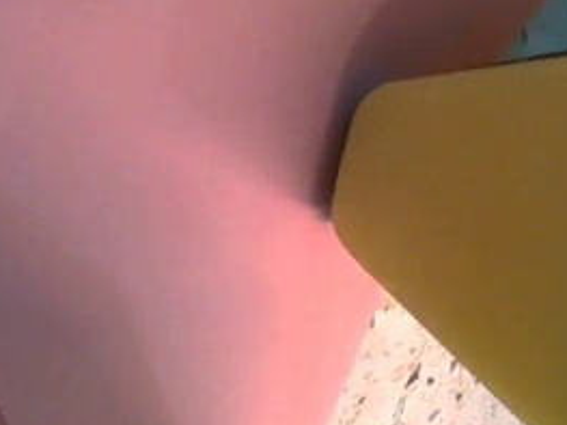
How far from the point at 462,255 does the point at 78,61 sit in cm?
3.4

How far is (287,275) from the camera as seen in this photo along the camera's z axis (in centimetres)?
8.4

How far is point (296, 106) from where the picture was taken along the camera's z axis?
0.257ft

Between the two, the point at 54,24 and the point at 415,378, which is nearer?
the point at 54,24

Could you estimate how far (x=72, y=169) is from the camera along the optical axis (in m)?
0.06

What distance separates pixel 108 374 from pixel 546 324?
36 mm

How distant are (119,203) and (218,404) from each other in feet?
0.09

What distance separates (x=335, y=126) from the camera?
8.3 cm

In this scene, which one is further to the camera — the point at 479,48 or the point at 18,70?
the point at 479,48

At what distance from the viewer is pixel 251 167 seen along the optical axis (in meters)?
0.08

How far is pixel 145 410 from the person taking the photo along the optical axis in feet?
0.25

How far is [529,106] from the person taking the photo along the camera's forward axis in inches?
2.57

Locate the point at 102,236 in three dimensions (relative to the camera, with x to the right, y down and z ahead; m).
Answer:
(-0.015, 0.002, 0.067)

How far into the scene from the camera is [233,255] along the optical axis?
78 millimetres

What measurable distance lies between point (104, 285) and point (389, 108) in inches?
1.16

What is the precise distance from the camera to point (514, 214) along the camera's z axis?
0.215ft

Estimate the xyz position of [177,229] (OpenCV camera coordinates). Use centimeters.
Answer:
(-0.9, 0.2, 7.2)

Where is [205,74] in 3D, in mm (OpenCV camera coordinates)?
(-6, -11, 70)

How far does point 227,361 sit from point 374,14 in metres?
0.04
